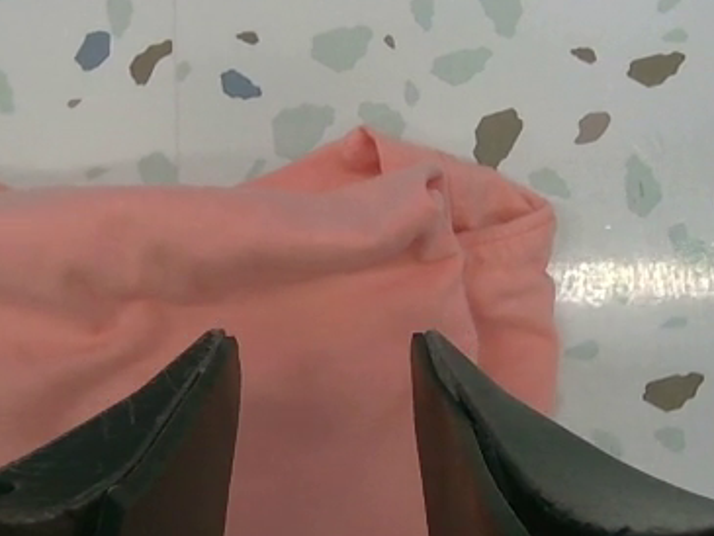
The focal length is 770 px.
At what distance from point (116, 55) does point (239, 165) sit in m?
0.06

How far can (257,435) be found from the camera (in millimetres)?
237

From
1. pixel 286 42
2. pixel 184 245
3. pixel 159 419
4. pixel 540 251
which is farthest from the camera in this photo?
pixel 286 42

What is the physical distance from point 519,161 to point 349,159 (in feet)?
0.19

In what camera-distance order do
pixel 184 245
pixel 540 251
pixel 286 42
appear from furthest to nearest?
pixel 286 42 > pixel 540 251 > pixel 184 245

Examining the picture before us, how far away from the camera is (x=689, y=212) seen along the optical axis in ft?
0.84

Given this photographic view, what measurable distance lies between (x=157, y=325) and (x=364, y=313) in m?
0.06

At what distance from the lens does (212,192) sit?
0.23 m

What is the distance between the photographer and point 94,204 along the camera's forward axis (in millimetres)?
225

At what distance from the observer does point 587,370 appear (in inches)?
10.03

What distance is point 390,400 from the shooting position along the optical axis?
0.780 ft

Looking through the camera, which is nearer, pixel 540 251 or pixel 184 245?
pixel 184 245

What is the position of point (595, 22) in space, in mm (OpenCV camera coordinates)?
(82, -84, 264)

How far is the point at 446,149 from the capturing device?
0.867ft

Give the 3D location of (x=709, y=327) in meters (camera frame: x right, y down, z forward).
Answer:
(0.114, 0.019, 0.253)

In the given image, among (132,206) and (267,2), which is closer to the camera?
(132,206)

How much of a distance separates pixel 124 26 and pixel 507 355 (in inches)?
7.04

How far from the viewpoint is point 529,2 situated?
0.874 feet

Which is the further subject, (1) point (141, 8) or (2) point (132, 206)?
(1) point (141, 8)

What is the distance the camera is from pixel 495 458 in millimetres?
85

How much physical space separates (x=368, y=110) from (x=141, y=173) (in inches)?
3.29

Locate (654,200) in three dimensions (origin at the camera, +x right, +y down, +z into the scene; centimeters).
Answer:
(9.8, -2.2, 25.8)

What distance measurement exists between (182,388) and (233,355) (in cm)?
3.2
